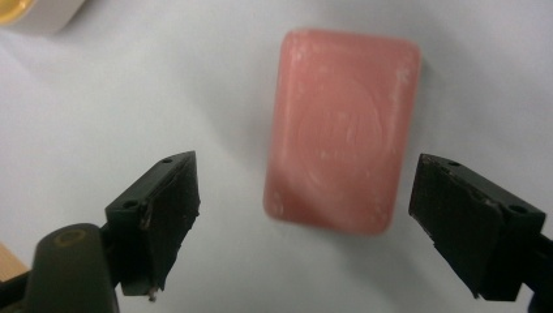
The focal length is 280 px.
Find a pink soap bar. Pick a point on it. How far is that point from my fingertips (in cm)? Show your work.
Where the fingertips would meet: at (298, 172), depth: about 11.2 cm
Pink soap bar: at (348, 73), depth: about 10.2 cm
Forward = object depth - fingertip depth = 10.2 - 11.2 = -1.0 cm
Right of the fingertips: about 1.7 cm
Down from the fingertips: about -3.6 cm
Straight-line distance = sqrt(forward^2 + right^2 + down^2) = sqrt((-1.0)^2 + 1.7^2 + (-3.6)^2) = 4.1 cm
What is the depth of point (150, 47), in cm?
13.4
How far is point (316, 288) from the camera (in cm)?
14.4
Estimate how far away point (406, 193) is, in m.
0.134
